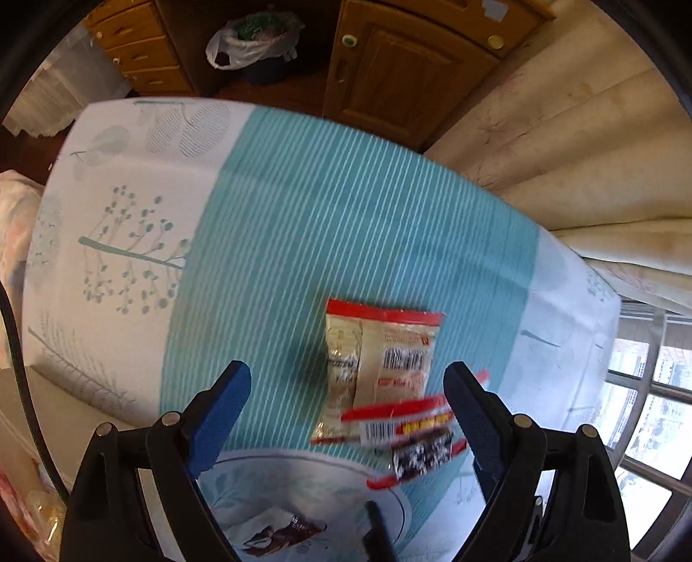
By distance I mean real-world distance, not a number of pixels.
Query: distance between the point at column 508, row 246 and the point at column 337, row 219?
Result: That's roughly 122 millimeters.
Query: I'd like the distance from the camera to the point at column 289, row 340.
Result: Roughly 143 millimeters.
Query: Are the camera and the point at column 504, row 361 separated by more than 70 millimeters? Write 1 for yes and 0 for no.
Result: 1
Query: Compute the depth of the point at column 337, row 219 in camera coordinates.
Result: Roughly 144 millimeters from the viewpoint.
